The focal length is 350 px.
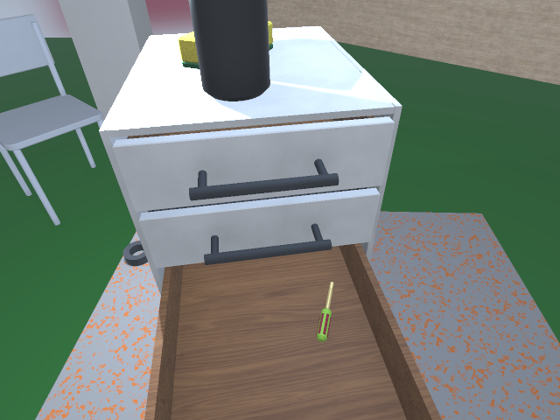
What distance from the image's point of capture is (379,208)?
400 millimetres

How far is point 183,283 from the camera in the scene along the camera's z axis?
47.4 centimetres

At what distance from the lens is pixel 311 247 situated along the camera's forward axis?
1.169ft

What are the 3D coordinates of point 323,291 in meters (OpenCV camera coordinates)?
(0.056, 0.106, 0.459)

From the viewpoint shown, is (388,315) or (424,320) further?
(424,320)

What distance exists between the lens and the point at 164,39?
520mm

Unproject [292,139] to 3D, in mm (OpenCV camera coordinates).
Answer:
(11, -63, 315)

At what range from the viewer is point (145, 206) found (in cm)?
33.6

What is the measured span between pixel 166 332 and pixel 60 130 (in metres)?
1.61

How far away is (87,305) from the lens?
1415 millimetres

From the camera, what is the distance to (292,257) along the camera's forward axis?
0.51 m

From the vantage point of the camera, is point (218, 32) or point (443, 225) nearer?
point (218, 32)

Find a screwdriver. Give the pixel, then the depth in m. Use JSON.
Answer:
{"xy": [325, 318], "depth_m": 0.415}

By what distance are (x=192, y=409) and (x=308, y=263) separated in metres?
0.23

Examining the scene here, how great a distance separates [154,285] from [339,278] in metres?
0.39

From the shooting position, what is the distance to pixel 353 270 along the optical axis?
1.524 feet

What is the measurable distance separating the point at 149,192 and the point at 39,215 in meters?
1.91

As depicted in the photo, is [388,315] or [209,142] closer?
[209,142]
